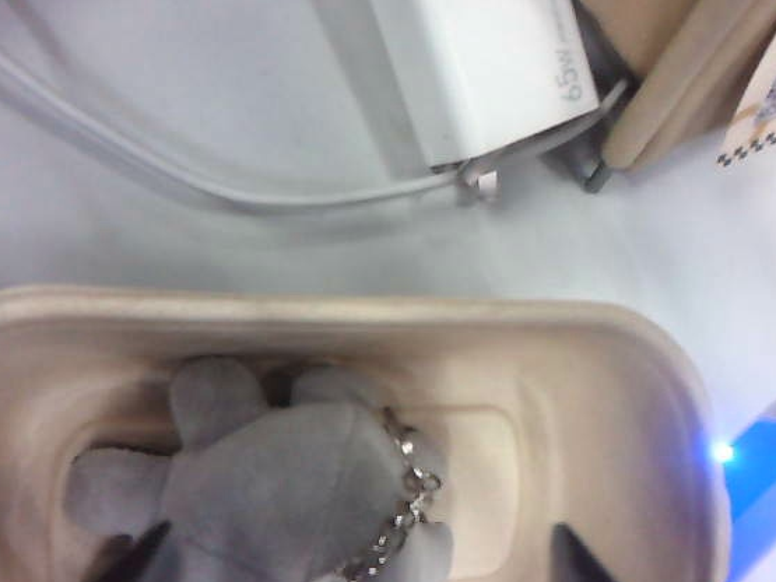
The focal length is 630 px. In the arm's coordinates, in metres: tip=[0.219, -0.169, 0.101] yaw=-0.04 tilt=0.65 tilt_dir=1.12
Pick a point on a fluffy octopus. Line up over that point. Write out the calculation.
Fluffy octopus: pixel (267, 494)
Going straight down, the gripper lands at: (334, 490)
Offset right in the image ≈ -0.012 m
Offset up in the image ≈ -0.001 m
Image right, in the arm's axes = (cos(yaw), sin(yaw)) = (cos(-0.04), sin(-0.04)) = (0.999, -0.040)
Image up, in the arm's axes = (-sin(yaw), cos(yaw)) = (0.040, 0.999)
Move = offset right × image right + offset up × image up = -0.012 × (0.999, -0.040) + (-0.001) × (0.040, 0.999) = (-0.012, -0.001) m
Target = tip + move = (0.219, -0.169) + (-0.012, -0.001) = (0.207, -0.170) m
Distance to move = √((-0.012)² + (-0.001)²) = 0.012 m
Lined up already (within 0.02 m)? 0.012 < 0.02, so yes
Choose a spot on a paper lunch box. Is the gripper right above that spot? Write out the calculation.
Paper lunch box: pixel (636, 360)
Going straight down, the gripper lands at: (334, 490)
Offset right in the image ≈ 0.076 m
Offset up in the image ≈ 0.024 m
Image right, in the arm's axes = (cos(yaw), sin(yaw)) = (cos(-0.04), sin(-0.04)) = (0.999, -0.040)
Image up, in the arm's axes = (-sin(yaw), cos(yaw)) = (0.040, 0.999)
Move = offset right × image right + offset up × image up = 0.076 × (0.999, -0.040) + 0.024 × (0.040, 0.999) = (0.077, 0.021) m
Target = tip + move = (0.219, -0.169) + (0.077, 0.021) = (0.296, -0.148) m
Distance to move = √(0.077² + 0.021²) = 0.080 m
Lined up (within 0.02 m)? 0.080 ≥ 0.02, so no
